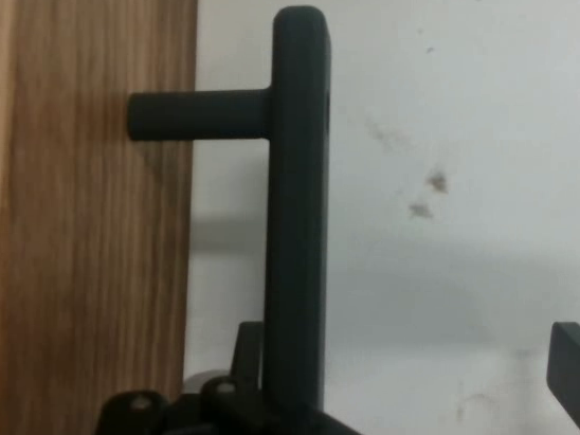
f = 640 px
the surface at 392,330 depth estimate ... 9 in
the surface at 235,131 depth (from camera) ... 6 in
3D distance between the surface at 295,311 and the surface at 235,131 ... 2 in
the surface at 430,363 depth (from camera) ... 9 in
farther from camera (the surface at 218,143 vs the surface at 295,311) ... The surface at 218,143
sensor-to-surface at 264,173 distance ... 10 in
